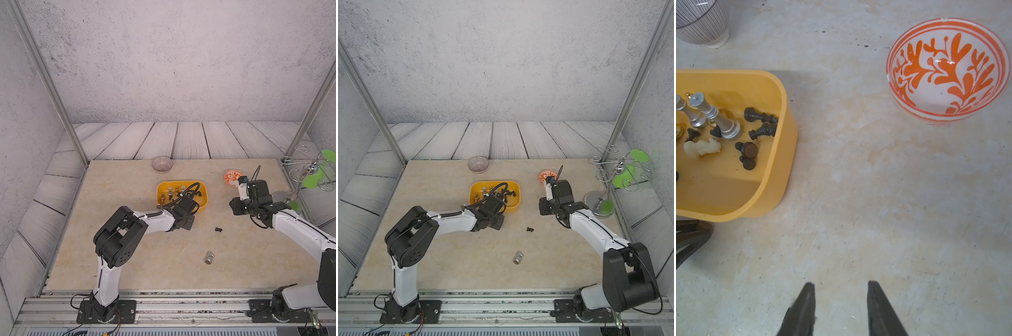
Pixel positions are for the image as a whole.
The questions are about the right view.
The lateral correction needed for the storage box at (780, 174) is to the left.
The remaining forward travel before the fingers are even with the storage box at (780, 174) is 13.0 centimeters.
